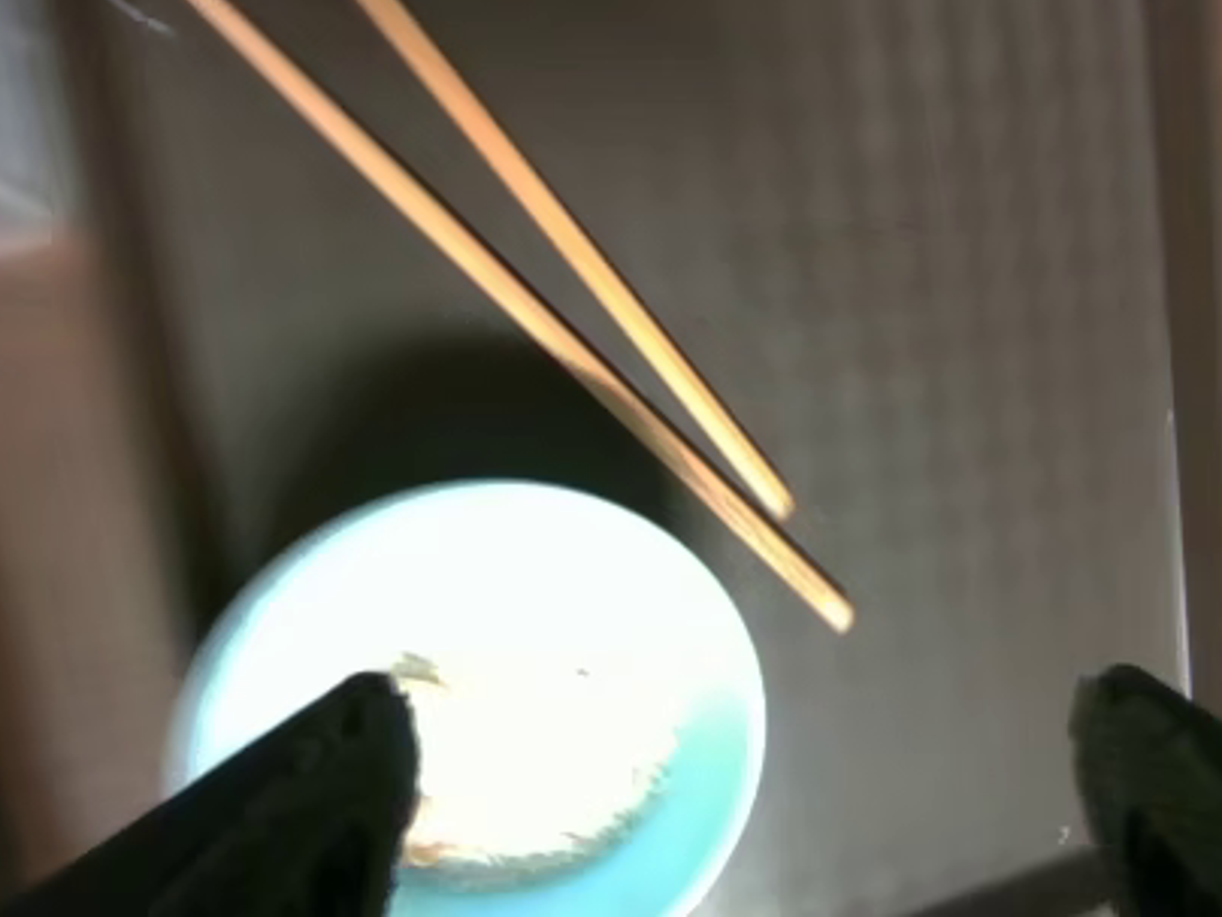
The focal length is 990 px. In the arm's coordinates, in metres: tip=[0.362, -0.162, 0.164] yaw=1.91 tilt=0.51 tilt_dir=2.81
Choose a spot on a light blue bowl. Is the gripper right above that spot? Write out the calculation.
Light blue bowl: at (503, 567)
Where the gripper would land: (542, 493)
Offset right in the picture: about -0.006 m
Offset up in the picture: about -0.021 m
Picture right, in the arm's axes = (cos(yaw), sin(yaw)) = (cos(1.91), sin(1.91)) = (-0.333, 0.943)
Picture up, in the arm's axes = (-sin(yaw), cos(yaw)) = (-0.943, -0.333)
Move = offset right * picture right + offset up * picture up = -0.006 * (-0.333, 0.943) + (-0.021) * (-0.943, -0.333) = (0.022, 0.001) m
New position = tip + move = (0.362, -0.162) + (0.022, 0.001) = (0.384, -0.161) m
Length of the move = sqrt(0.022^2 + 0.001^2) = 0.022 m
Lined up (within 0.02 m)? 0.022 >= 0.02, so no
